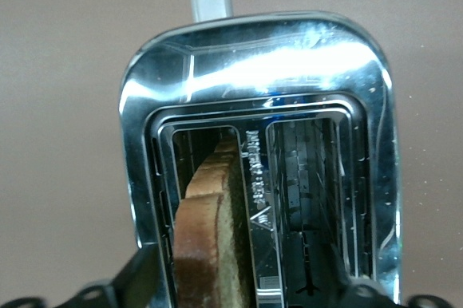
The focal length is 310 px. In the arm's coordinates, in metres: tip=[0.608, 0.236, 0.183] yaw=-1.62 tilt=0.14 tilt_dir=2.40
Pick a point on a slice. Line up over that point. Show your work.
Slice: at (211, 247)
Spot straight below the gripper: (238, 252)
Gap right in the picture ≈ -0.006 m
Gap up in the picture ≈ 0.021 m
Picture right, in the arm's axes = (cos(yaw), sin(yaw)) = (cos(-1.62), sin(-1.62)) = (-0.049, -0.999)
Picture up, in the arm's axes = (-sin(yaw), cos(yaw)) = (0.999, -0.049)
Move = gap right × picture right + gap up × picture up = -0.006 × (-0.049, -0.999) + 0.021 × (0.999, -0.049) = (0.021, 0.005) m
Goal = tip + move = (0.608, 0.236) + (0.021, 0.005) = (0.629, 0.241) m
Distance to move = √(0.021² + 0.005²) = 0.022 m
Lined up already (within 0.02 m)? 0.022 ≥ 0.02, so no
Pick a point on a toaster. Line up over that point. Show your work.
Toaster: at (295, 84)
Spot straight below the gripper: (238, 252)
Gap right in the picture ≈ 0.030 m
Gap up in the picture ≈ 0.088 m
Picture right, in the arm's axes = (cos(yaw), sin(yaw)) = (cos(-1.62), sin(-1.62)) = (-0.049, -0.999)
Picture up, in the arm's axes = (-sin(yaw), cos(yaw)) = (0.999, -0.049)
Move = gap right × picture right + gap up × picture up = 0.030 × (-0.049, -0.999) + 0.088 × (0.999, -0.049) = (0.086, -0.034) m
Goal = tip + move = (0.608, 0.236) + (0.086, -0.034) = (0.694, 0.202) m
Distance to move = √(0.086² + (-0.034)²) = 0.092 m
Lined up already (within 0.02 m)? 0.092 ≥ 0.02, so no
